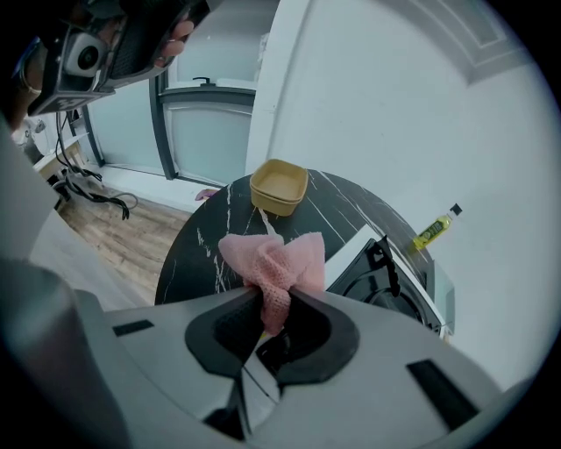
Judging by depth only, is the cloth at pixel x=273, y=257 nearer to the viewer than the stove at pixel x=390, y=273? yes
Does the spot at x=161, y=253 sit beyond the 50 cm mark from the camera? yes
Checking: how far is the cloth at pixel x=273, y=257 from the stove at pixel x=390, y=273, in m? 0.155 m
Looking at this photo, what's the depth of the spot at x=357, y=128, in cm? 52.5 cm
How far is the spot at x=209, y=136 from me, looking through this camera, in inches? 35.0 in
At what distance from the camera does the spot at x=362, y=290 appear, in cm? 12.3 cm
